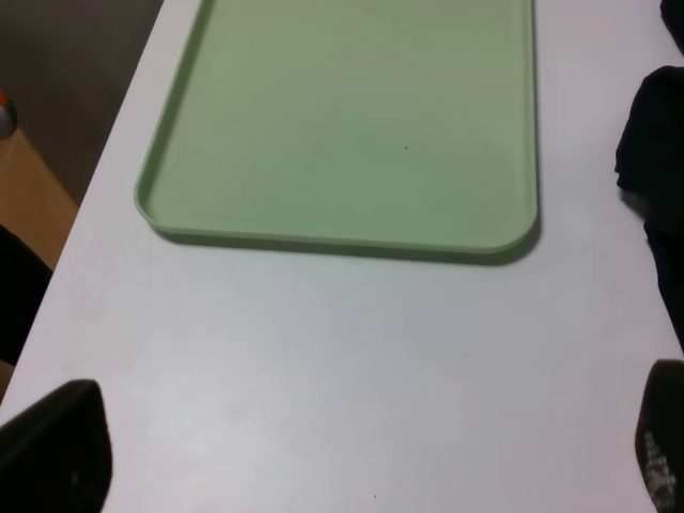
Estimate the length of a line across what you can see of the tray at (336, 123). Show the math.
Physical size: about 25.4 cm
Edges: (157, 126), (534, 126)
Size in the image = 534 - 157 = 377 px
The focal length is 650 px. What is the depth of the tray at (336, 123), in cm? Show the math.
Distance = focal length * physical size / size in the image = 650 * 25.4 / 377 = 43.8 cm
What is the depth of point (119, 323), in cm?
38.2
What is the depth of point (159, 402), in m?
0.357
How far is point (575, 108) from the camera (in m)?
0.451
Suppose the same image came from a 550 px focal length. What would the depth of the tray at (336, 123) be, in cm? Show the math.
Distance = focal length * physical size / size in the image = 550 * 25.4 / 377 = 37.1 cm
